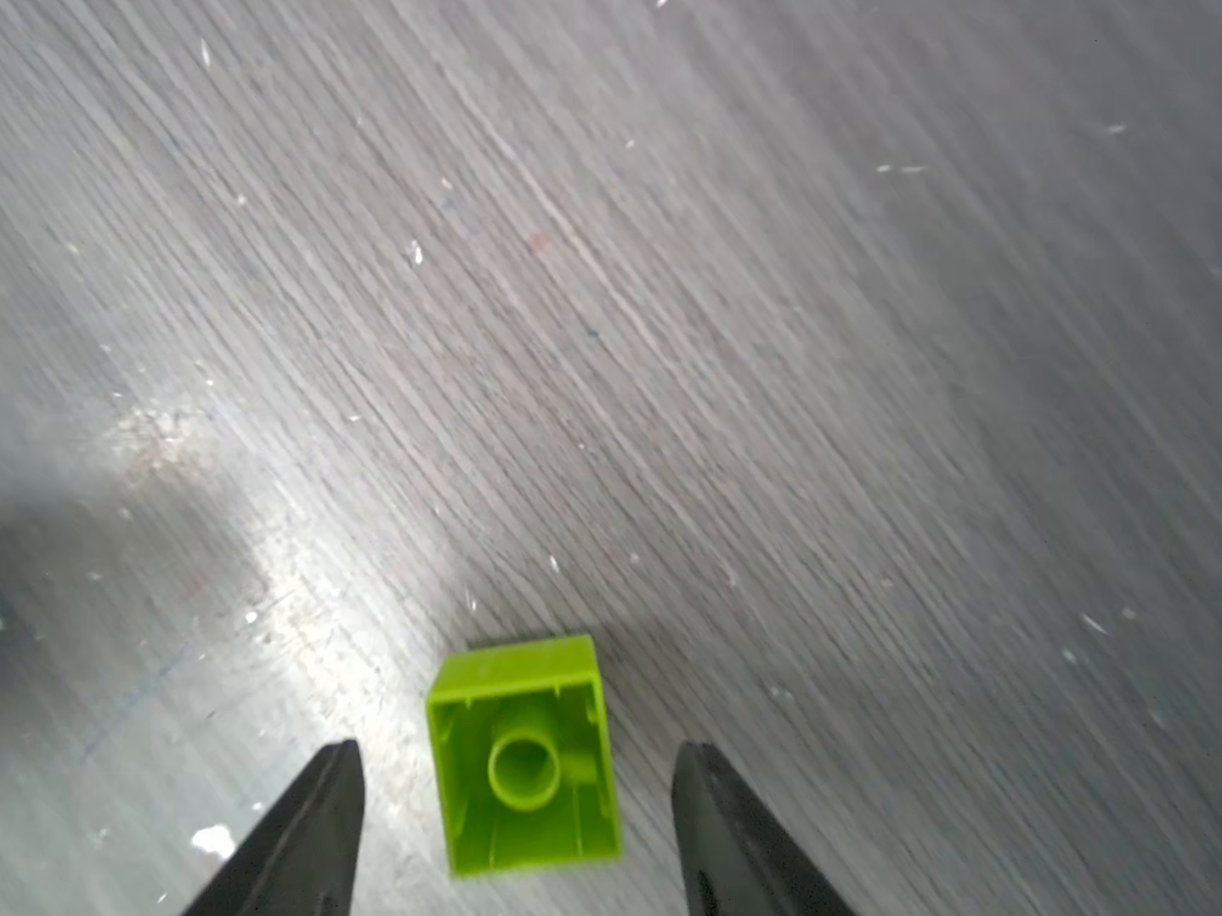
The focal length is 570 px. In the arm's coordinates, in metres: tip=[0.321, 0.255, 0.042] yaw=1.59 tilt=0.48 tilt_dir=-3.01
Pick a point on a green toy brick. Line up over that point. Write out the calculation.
Green toy brick: pixel (516, 701)
Spot straight below the gripper: (535, 741)
Offset right in the picture ≈ -0.004 m
Offset up in the picture ≈ 0.004 m
Picture right, in the arm's axes = (cos(yaw), sin(yaw)) = (cos(1.59), sin(1.59)) = (-0.019, 1.000)
Picture up, in the arm's axes = (-sin(yaw), cos(yaw)) = (-1.000, -0.019)
Move = offset right * picture right + offset up * picture up = -0.004 * (-0.019, 1.000) + 0.004 * (-1.000, -0.019) = (-0.004, -0.004) m
Target = tip + move = (0.321, 0.255) + (-0.004, -0.004) = (0.317, 0.251) m
Distance to move = sqrt((-0.004)^2 + (-0.004)^2) = 0.006 m
Lined up before the move (within 0.02 m)? 0.006 < 0.02, so yes
